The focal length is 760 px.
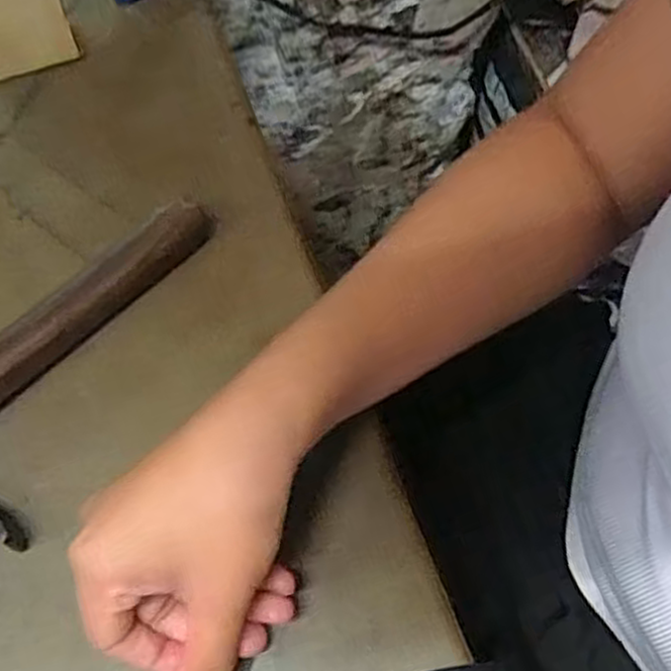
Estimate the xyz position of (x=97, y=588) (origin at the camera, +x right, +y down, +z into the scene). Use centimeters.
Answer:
(-8.2, 8.7, 25.0)

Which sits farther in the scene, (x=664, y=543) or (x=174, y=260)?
(x=174, y=260)

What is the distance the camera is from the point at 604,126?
32.4 cm

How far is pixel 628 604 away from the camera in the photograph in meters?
0.36

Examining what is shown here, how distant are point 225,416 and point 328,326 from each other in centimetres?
5.0

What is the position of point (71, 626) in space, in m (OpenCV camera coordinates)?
(-0.106, 0.117, 0.291)

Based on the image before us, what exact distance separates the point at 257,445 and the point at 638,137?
196mm

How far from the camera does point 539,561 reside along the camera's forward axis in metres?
0.47

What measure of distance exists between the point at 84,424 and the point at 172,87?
0.662 feet

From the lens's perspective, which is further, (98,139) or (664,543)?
(98,139)

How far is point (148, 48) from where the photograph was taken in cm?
44.9

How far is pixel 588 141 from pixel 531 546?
260 millimetres

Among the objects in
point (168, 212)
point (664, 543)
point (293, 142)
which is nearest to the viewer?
point (664, 543)

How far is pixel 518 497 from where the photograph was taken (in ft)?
1.60

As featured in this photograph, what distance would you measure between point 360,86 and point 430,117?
8.1 cm

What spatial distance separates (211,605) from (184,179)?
0.769 feet

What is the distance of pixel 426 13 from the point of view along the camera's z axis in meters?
0.55

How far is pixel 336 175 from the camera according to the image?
0.66 m

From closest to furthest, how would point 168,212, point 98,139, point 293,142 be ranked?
1. point 168,212
2. point 98,139
3. point 293,142

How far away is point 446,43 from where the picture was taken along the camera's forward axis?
574mm

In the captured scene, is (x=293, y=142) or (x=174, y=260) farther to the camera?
(x=293, y=142)

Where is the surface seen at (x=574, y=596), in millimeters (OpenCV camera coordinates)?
(130, 143, 400)

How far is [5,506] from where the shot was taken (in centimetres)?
31.5
